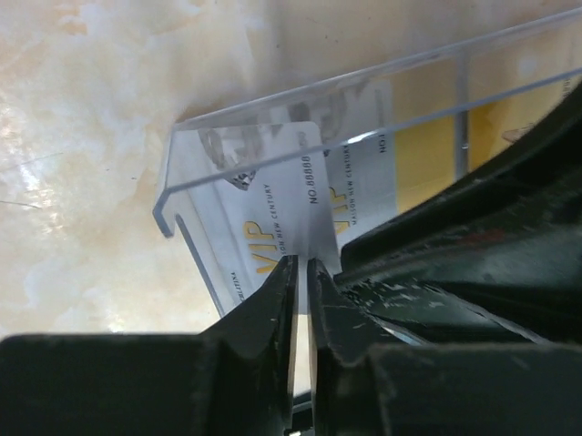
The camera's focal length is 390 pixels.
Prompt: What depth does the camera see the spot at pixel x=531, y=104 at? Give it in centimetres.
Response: 17.9

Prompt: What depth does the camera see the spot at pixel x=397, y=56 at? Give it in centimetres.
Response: 15.7

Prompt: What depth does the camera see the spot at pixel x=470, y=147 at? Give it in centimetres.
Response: 18.1

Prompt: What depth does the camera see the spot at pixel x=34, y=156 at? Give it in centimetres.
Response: 14.3

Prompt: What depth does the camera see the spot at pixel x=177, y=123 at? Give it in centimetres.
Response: 14.9

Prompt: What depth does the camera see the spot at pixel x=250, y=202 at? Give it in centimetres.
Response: 13.9

